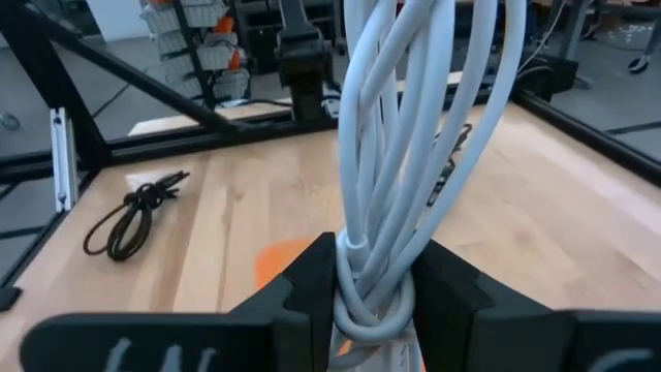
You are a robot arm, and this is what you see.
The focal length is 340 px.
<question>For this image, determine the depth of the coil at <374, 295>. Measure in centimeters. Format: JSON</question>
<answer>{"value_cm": 8.8}</answer>
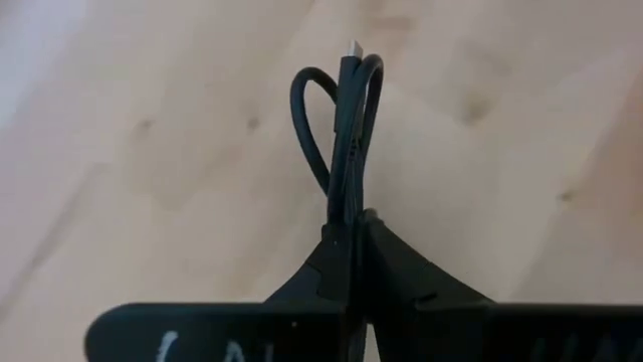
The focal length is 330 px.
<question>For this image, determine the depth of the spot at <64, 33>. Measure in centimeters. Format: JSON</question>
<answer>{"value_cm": 14.8}</answer>
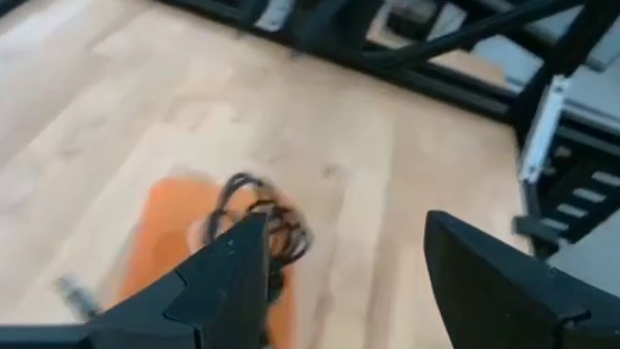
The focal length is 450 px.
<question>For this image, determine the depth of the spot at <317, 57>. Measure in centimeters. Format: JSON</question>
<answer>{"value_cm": 66.3}</answer>
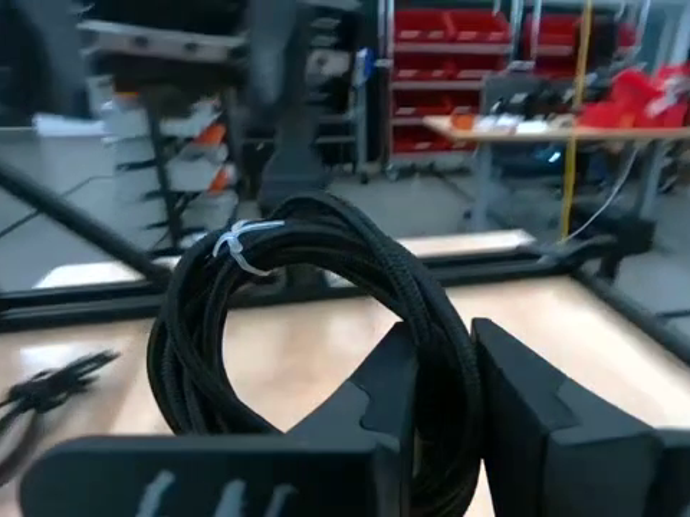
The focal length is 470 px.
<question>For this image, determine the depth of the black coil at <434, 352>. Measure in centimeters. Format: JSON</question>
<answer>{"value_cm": 9.4}</answer>
